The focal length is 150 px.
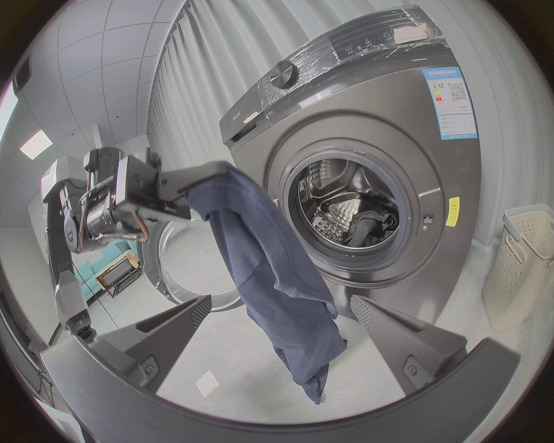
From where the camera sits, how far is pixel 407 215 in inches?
8.87

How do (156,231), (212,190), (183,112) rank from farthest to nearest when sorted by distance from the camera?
(183,112)
(156,231)
(212,190)

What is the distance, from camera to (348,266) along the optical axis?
0.383m

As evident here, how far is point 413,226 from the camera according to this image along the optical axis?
227mm

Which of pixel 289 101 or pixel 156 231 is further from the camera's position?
pixel 156 231

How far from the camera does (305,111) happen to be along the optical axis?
24.6cm

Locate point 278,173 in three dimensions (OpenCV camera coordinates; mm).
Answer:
(1, -128, 392)

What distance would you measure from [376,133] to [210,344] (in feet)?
3.258

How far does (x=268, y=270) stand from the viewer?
0.174 metres

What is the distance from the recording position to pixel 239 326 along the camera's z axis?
650 millimetres

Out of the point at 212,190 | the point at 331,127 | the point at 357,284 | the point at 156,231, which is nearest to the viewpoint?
the point at 212,190

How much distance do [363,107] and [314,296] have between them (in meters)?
0.294

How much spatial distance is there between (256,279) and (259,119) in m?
0.344

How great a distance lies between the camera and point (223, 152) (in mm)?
1229

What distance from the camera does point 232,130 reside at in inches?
15.04

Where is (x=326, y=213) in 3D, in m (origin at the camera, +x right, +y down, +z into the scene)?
(0.237, -0.036, 0.706)

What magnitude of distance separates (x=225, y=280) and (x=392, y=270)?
47.4 cm

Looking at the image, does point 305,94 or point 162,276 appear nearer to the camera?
point 305,94

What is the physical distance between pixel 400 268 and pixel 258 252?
33.6 cm

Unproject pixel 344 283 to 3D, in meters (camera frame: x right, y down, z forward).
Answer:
(0.208, 0.193, 0.420)

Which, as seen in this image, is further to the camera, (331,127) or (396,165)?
(331,127)

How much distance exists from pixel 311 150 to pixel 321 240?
293mm

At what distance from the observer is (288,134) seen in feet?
1.007
